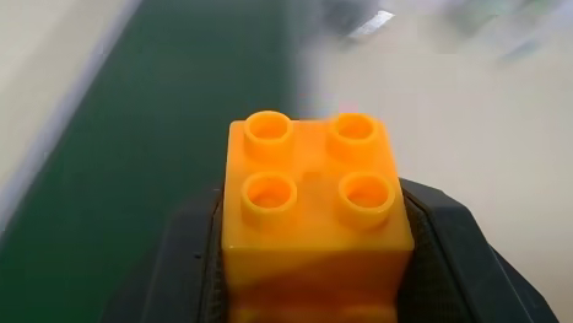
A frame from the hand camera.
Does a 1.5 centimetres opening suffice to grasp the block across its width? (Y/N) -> N
